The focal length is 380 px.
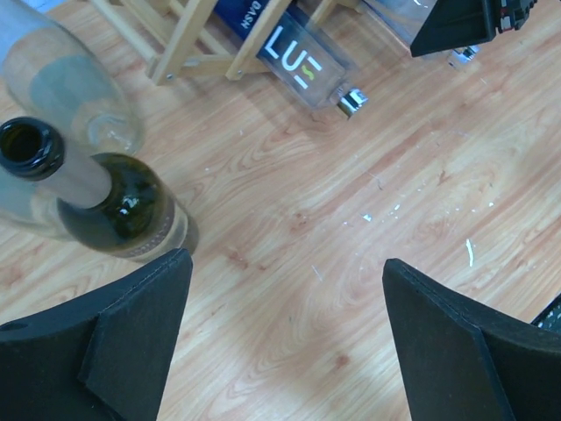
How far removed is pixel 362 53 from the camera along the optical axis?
0.521 m

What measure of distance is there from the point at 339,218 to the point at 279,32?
0.737 ft

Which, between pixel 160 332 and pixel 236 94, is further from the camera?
pixel 236 94

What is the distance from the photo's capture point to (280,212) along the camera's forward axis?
467 mm

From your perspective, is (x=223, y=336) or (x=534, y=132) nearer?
(x=223, y=336)

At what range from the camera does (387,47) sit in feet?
1.725

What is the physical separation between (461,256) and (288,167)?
9.57 inches

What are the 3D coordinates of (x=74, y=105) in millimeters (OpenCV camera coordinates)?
(-187, -95, 345)

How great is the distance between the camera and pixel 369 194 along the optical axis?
1.569 feet

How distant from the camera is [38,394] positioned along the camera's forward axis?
0.061 meters

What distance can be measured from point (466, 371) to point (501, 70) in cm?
57.6

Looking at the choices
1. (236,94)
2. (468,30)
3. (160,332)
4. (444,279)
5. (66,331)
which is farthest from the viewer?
(236,94)

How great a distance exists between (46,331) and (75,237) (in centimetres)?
21.8

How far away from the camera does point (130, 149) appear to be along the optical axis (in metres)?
0.458

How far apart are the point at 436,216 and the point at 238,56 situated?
0.305 meters

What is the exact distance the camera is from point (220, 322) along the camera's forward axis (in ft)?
1.429

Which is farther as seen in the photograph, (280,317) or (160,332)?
(280,317)

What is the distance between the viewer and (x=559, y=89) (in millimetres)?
527

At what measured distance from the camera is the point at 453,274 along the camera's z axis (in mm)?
462

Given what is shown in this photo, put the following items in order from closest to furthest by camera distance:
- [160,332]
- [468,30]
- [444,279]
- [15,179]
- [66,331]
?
[66,331], [160,332], [15,179], [468,30], [444,279]

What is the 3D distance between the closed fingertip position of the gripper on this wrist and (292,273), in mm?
308

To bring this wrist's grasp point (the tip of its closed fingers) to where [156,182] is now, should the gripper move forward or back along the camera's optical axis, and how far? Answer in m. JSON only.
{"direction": "forward", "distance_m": 0.131}

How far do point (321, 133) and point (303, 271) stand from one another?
0.179 m

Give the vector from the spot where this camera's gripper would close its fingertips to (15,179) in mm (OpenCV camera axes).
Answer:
(-210, -44, 149)

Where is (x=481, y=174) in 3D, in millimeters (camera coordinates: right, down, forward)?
(265, -47, 492)

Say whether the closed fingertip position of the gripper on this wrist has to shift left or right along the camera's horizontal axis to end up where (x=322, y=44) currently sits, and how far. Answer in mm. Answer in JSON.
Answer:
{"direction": "right", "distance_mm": 42}

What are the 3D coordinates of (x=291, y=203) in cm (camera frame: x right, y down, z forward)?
(1.4, -0.8, 47.0)
